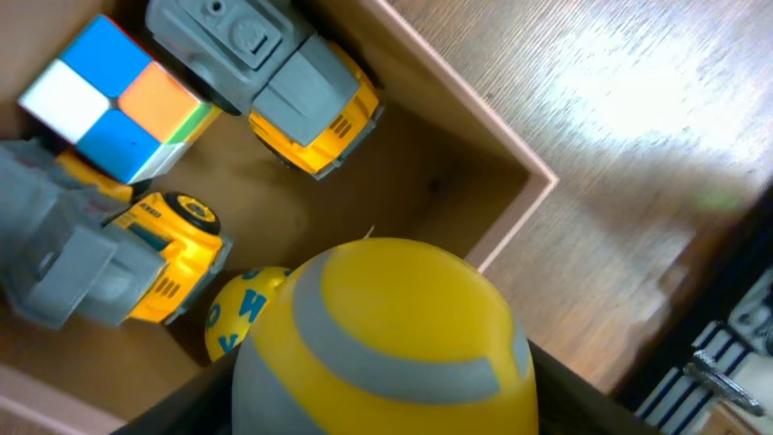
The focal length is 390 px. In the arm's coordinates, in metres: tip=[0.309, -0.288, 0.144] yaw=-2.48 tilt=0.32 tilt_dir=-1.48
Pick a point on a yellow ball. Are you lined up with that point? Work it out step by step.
Yellow ball: at (248, 291)
Going straight down, the gripper lands at: (343, 226)
Error right in the picture ~ -0.050 m
Error up in the picture ~ -0.020 m
Picture right, in the arm's axes = (cos(yaw), sin(yaw)) = (cos(-2.48), sin(-2.48)) = (-0.789, -0.614)
Picture up, in the arm's axes = (-sin(yaw), cos(yaw)) = (0.614, -0.789)
Move = error right * picture right + error up * picture up = -0.050 * (-0.789, -0.614) + (-0.020) * (0.614, -0.789) = (0.027, 0.046) m
Goal = tip + move = (0.309, -0.288) + (0.027, 0.046) = (0.336, -0.242) m
Distance to move = sqrt(0.027**2 + 0.046**2) = 0.053 m
Lined up (within 0.02 m)? 0.053 >= 0.02, so no
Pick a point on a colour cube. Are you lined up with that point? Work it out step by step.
Colour cube: at (105, 96)
Going straight down, the gripper lands at: (343, 226)
Error right in the picture ~ -0.102 m
Error up in the picture ~ 0.069 m
Picture right, in the arm's axes = (cos(yaw), sin(yaw)) = (cos(-2.48), sin(-2.48)) = (-0.789, -0.614)
Picture up, in the arm's axes = (-sin(yaw), cos(yaw)) = (0.614, -0.789)
Move = error right * picture right + error up * picture up = -0.102 * (-0.789, -0.614) + 0.069 * (0.614, -0.789) = (0.123, 0.008) m
Goal = tip + move = (0.309, -0.288) + (0.123, 0.008) = (0.432, -0.280) m
Distance to move = sqrt(0.123**2 + 0.008**2) = 0.123 m
Lined up (within 0.02 m)? 0.123 >= 0.02, so no
